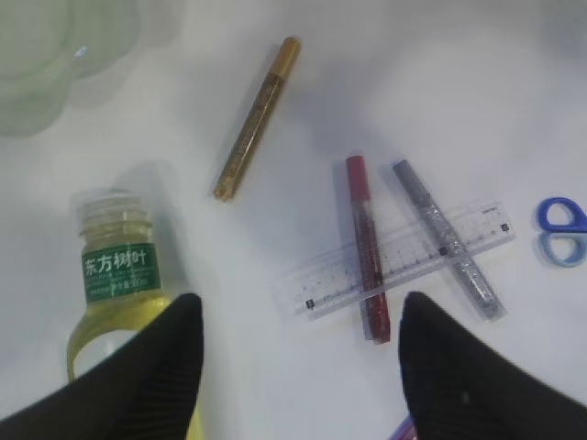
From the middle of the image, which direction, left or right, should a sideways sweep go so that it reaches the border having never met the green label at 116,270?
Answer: right
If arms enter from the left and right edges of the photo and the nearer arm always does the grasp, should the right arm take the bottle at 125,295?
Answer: no
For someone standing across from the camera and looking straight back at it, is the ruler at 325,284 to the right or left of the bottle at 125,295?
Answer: left
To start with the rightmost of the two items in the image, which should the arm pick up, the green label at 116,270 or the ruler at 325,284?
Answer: the ruler
